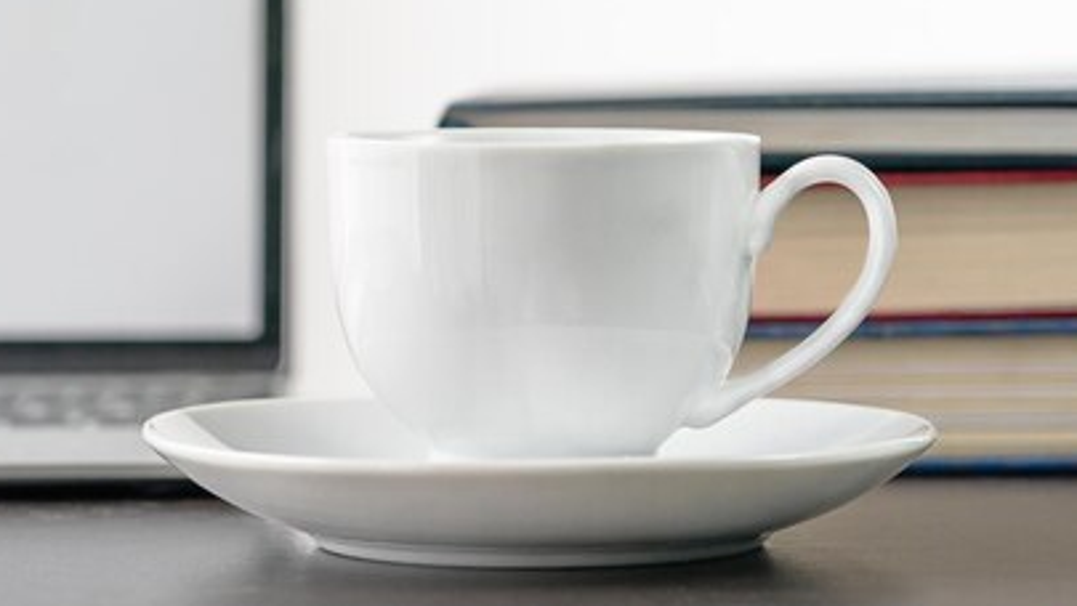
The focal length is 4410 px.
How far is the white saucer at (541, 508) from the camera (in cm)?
84.0
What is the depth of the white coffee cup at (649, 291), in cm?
86.7
